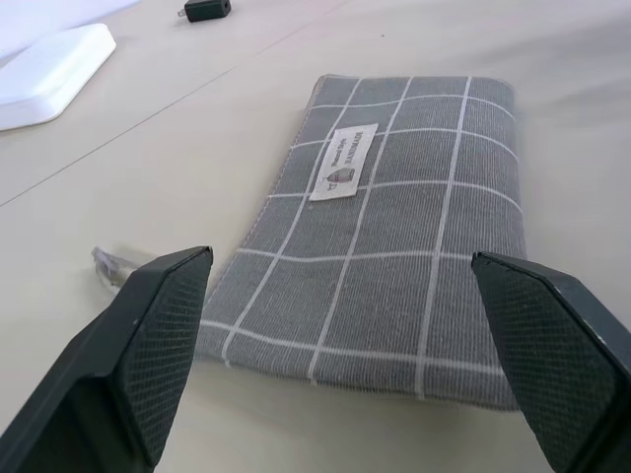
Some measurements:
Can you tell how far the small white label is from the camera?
Approx. 8.0 inches.
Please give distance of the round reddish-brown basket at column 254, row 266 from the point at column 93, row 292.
Can't see any round reddish-brown basket.
